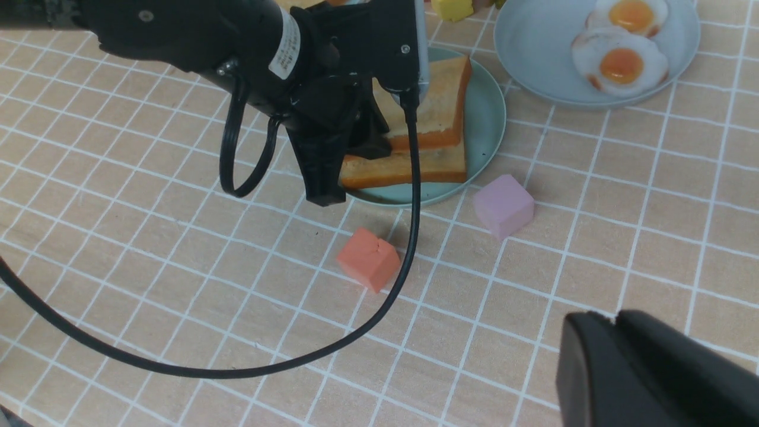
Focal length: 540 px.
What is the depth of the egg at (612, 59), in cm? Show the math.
Physical size ≈ 9.2 cm
Edges: (572, 44), (665, 80)
Apparent size = sqrt((665 - 572)^2 + (80 - 44)^2) = 100 px
Distance from the camera = focal length * physical size / apparent size = 540 * 9.2 / 100 = 49.7 cm
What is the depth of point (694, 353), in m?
0.093
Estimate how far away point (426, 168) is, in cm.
47.8
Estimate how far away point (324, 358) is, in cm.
43.7
